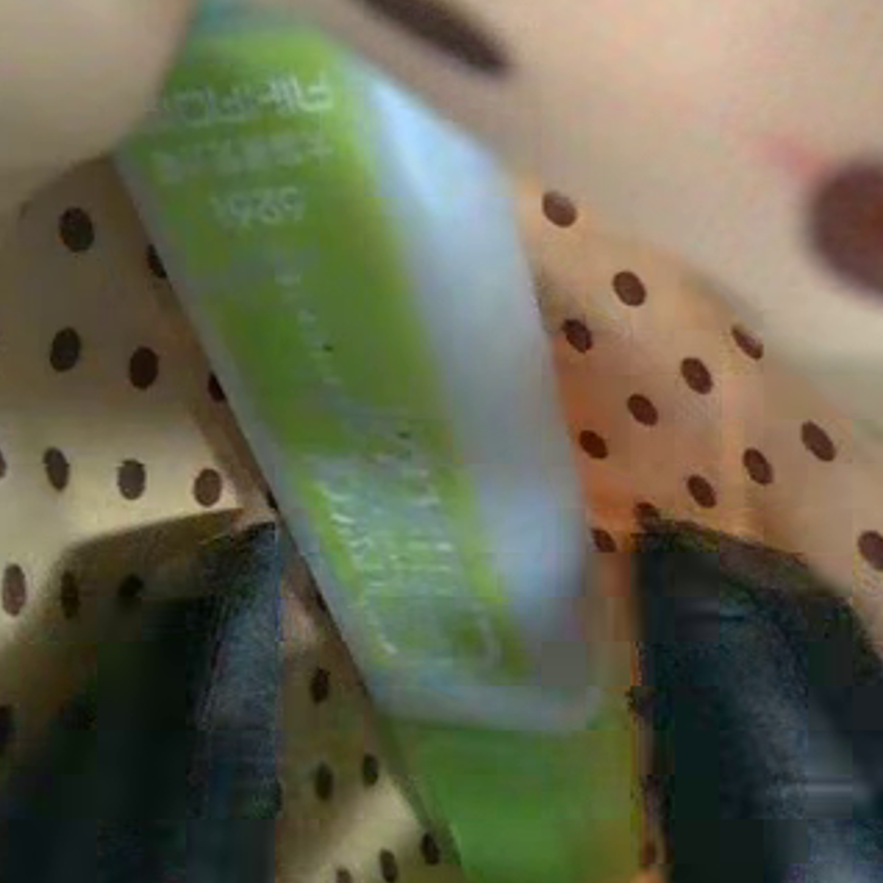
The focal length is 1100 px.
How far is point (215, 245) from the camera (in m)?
0.083
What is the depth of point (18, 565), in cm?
9.8
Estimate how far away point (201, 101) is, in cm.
7.8
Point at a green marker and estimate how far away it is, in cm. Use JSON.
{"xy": [337, 237], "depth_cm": 8.0}
